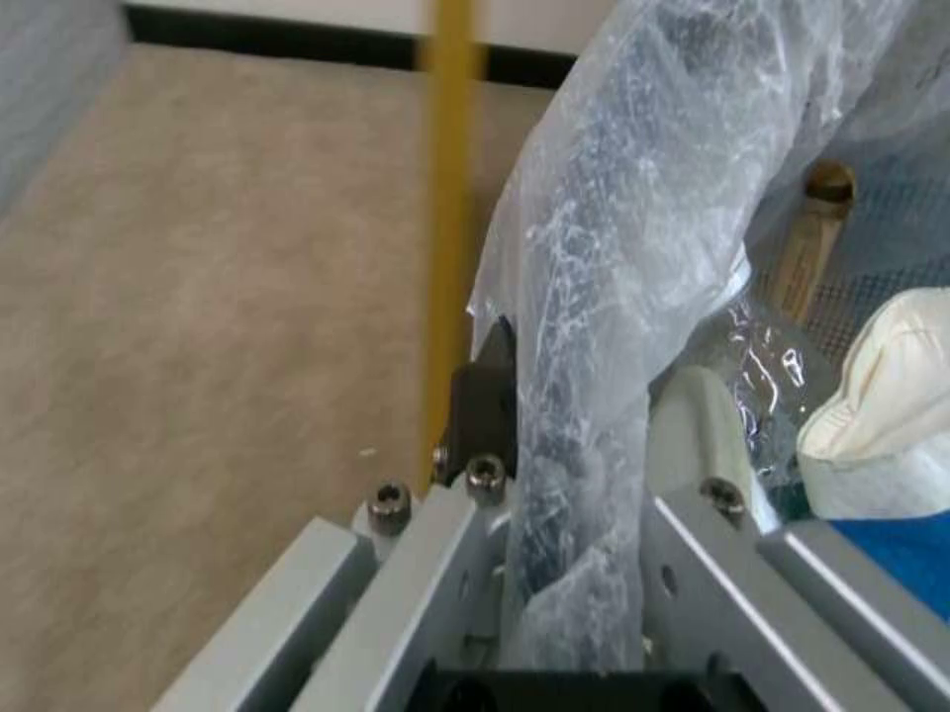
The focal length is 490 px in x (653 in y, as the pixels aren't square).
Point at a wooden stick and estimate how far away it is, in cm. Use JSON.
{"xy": [807, 236], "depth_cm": 18.7}
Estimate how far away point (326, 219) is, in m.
0.635
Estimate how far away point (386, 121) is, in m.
0.760
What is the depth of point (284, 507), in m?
0.439
